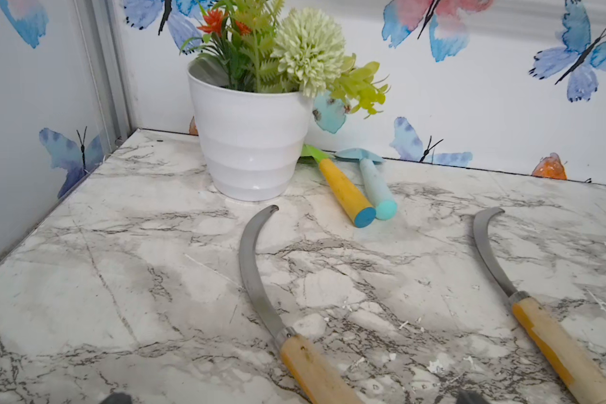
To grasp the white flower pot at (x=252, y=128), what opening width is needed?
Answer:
105 mm
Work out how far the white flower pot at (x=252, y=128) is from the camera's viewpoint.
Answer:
287 mm
